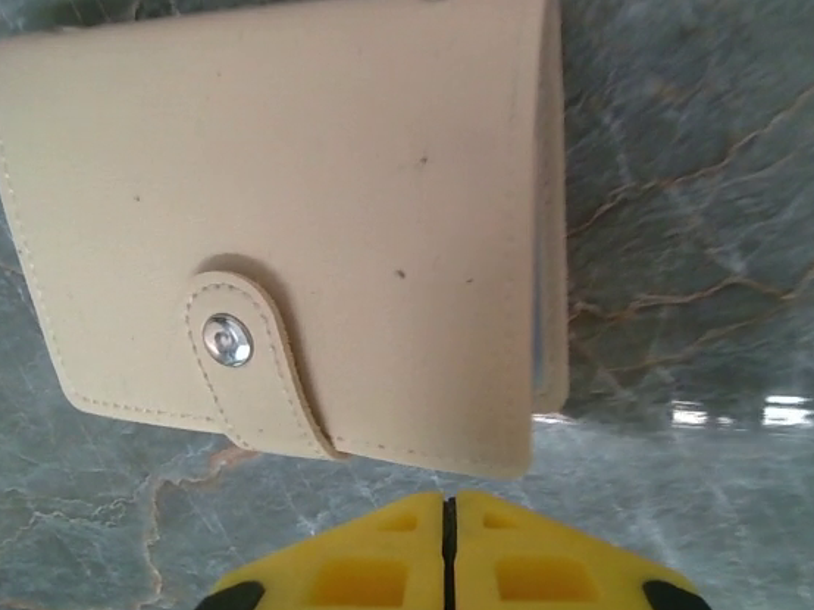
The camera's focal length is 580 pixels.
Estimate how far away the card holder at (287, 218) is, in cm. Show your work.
Real span ≈ 7.7 cm
Edges: (268, 6), (293, 454)
Span in the image = √((293 − 268)² + (454 − 6)²) = 449 px
Distance = focal length × real span ÷ span in the image = 580 × 7.7 ÷ 449 = 9.9 cm
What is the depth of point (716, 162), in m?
0.089
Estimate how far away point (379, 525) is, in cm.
7.7
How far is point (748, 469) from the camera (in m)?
0.103
